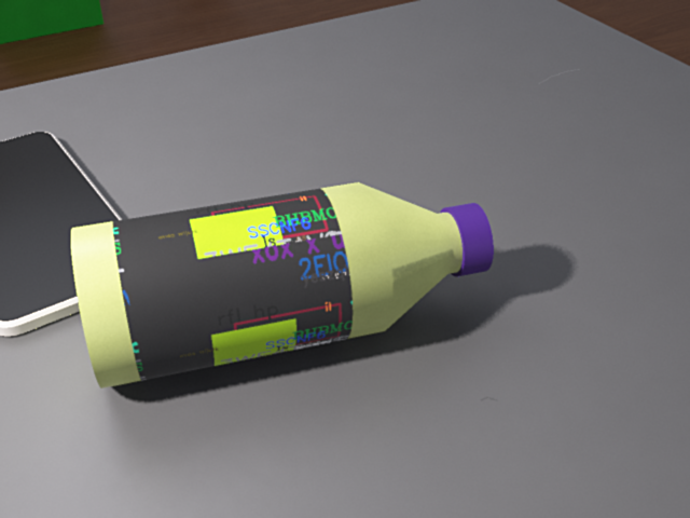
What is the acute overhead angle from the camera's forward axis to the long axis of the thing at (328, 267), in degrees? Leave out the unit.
74

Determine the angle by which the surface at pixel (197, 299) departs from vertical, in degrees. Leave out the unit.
34

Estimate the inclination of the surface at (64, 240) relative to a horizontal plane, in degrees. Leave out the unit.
0

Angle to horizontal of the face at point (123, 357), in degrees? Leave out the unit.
90

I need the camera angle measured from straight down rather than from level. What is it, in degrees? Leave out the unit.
52

